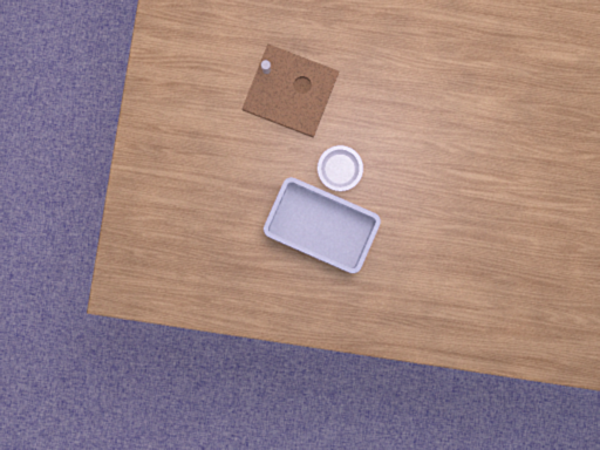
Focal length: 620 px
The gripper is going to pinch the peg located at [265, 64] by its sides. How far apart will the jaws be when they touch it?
1.2 cm.
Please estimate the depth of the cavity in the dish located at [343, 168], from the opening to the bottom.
0.7 cm.
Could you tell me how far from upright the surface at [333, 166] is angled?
90 degrees.
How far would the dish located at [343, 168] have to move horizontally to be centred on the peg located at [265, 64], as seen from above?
17.0 cm.
